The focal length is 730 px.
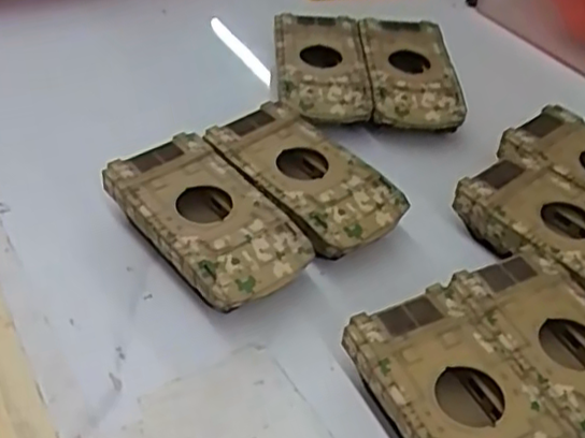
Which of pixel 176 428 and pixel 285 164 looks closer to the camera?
pixel 176 428

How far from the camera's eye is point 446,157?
0.395 metres

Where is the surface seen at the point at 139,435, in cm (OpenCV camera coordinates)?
(-5.5, 7.8, 26.1)

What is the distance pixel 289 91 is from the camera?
387mm

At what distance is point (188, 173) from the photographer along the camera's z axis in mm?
329

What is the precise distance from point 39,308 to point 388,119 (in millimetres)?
198

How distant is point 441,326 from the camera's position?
275 millimetres

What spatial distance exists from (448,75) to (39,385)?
26.8 cm

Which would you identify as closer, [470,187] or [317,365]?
[317,365]

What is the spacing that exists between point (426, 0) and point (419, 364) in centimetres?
34.0

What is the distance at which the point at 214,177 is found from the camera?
1.078ft

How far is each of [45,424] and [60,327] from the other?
0.044 metres

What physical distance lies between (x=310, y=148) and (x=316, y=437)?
142 millimetres

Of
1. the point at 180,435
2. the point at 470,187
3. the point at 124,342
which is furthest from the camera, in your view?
the point at 470,187

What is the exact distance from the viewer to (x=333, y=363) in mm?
290

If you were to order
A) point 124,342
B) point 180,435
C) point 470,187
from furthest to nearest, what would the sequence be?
point 470,187 > point 124,342 > point 180,435

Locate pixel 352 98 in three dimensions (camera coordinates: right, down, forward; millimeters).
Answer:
(32, -64, 387)

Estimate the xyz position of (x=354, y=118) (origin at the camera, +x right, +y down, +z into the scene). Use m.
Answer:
(0.033, -0.053, 0.385)

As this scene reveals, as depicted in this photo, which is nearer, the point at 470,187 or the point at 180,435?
the point at 180,435

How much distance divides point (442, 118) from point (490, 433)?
0.190 meters

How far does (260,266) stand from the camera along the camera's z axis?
0.968 ft

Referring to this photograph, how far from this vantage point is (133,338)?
29.2cm

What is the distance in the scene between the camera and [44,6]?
499 millimetres
